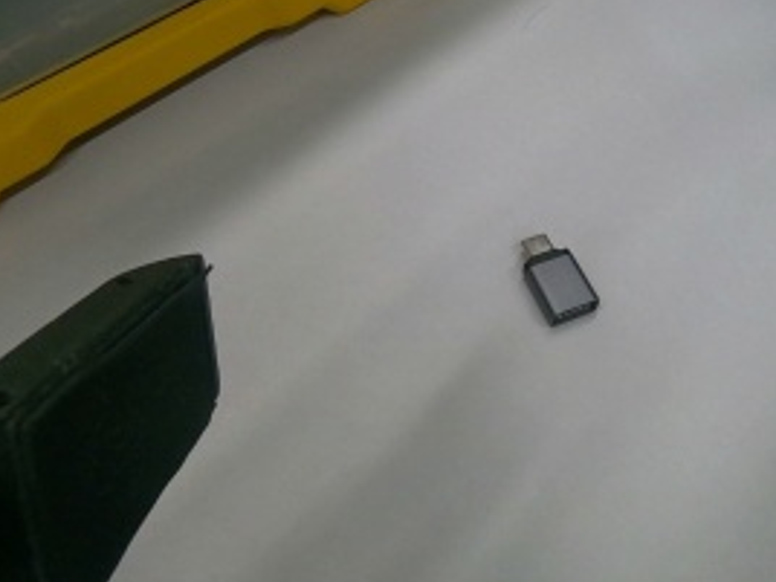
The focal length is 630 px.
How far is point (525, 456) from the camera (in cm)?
14.8
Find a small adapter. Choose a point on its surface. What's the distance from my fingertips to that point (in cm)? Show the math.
Where the fingertips would meet: at (506, 279), depth: about 11.4 cm
Small adapter: at (557, 279), depth: about 17.1 cm
Forward = object depth - fingertip depth = 17.1 - 11.4 = 5.7 cm
Right of the fingertips: about 1.9 cm
Down from the fingertips: about 0.4 cm
Distance = sqrt(forward^2 + right^2 + down^2) = sqrt(5.7^2 + 1.9^2 + 0.4^2) = 6.0 cm
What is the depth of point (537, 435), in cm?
15.1
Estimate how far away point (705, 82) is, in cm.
22.5
